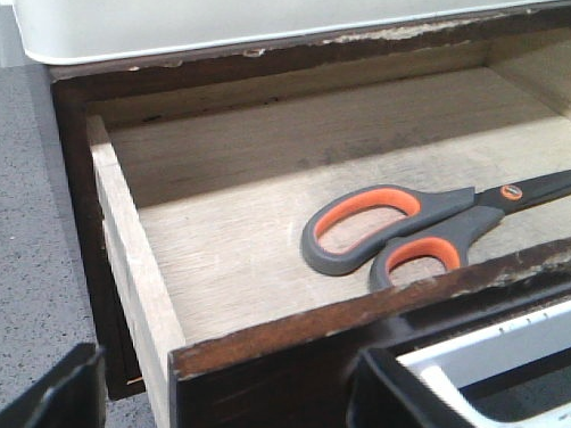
As pictured, are the gripper fingers to the right or the left of the scissors @ x=440, y=225?
Answer: Left.
Seen from the wrist camera, is moving the drawer @ x=215, y=169 toward the scissors @ x=440, y=225 a move to the right or to the left?
Answer: Right.
